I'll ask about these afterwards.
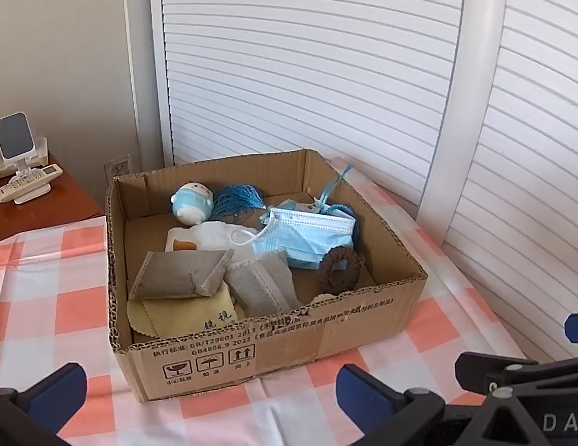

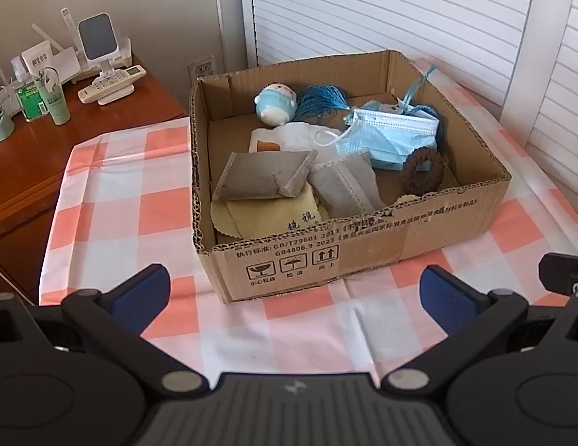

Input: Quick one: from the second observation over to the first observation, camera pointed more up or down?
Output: up
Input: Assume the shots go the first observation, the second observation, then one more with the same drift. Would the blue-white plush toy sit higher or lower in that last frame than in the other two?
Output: higher
